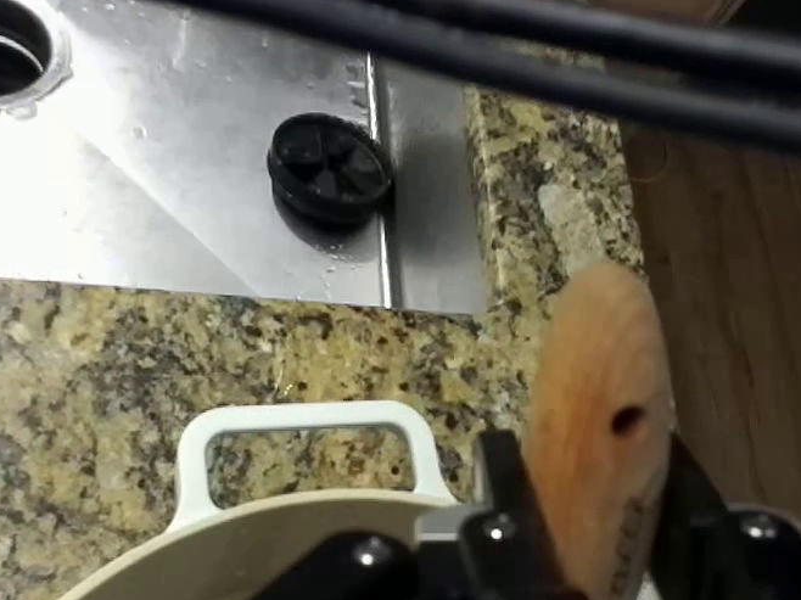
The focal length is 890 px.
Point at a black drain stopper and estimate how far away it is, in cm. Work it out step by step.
Location: (328, 163)
Opposite edges: (271, 142), (386, 199)
Span in pixels = sqrt((386 - 271)^2 + (199 - 142)^2) = 128 px
Real span ≈ 8.5 cm
Depth = focal length * real span / span in pixels = 890 * 8.5 / 128 = 59.1 cm
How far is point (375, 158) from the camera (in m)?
0.622
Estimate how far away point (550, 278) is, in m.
0.457
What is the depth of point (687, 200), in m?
1.751
